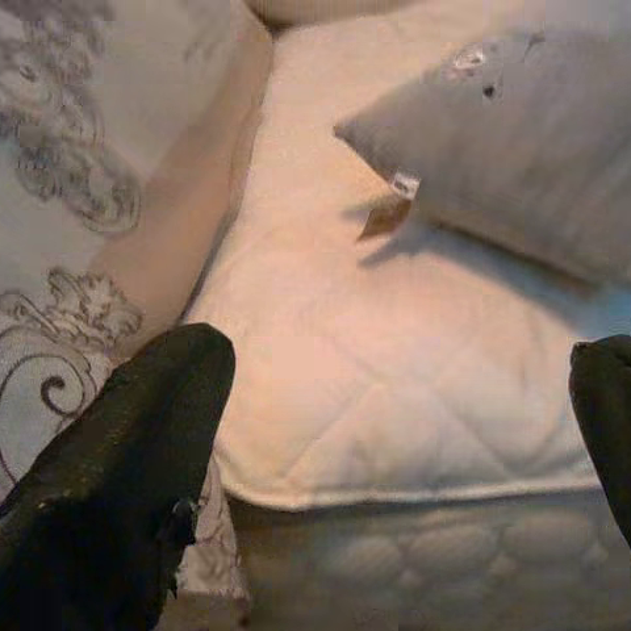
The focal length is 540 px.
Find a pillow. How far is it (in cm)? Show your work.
Pixel: (559, 145)
Endpoints: (500, 245), (584, 30)
Size in the image = √((584 − 500)² + (245 − 30)²) = 231 px
Physical size ≈ 15.3 cm
Distance from the camera = focal length × physical size ÷ size in the image = 540 × 15.3 ÷ 231 = 35.8 cm
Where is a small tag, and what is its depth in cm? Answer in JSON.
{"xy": [387, 217], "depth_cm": 44.9}
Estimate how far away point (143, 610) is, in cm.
6.9
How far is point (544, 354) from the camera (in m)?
0.37
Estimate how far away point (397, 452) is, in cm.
35.1
